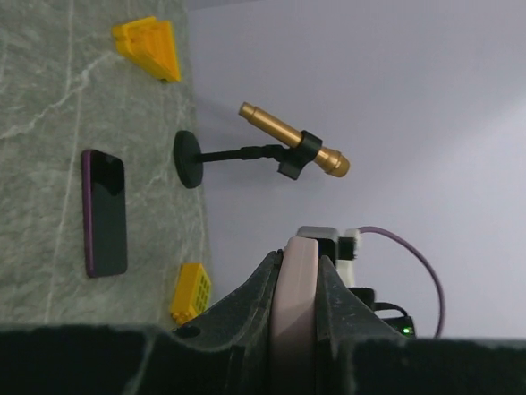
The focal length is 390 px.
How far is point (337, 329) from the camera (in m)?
0.08
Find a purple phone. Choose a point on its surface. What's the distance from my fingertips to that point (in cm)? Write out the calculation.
Where the fingertips would meet: at (301, 261), depth ~ 14.9 cm
Purple phone: at (104, 188), depth ~ 45.3 cm
Ahead = object depth - fingertip depth = 45.3 - 14.9 = 30.4 cm
Right of the fingertips ~ -24.6 cm
Down from the fingertips ~ -4.9 cm
Distance = sqrt(ahead**2 + right**2 + down**2) = sqrt(30.4**2 + (-24.6)**2 + (-4.9)**2) = 39.4 cm
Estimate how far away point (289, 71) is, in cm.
84.2
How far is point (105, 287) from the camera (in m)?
0.45
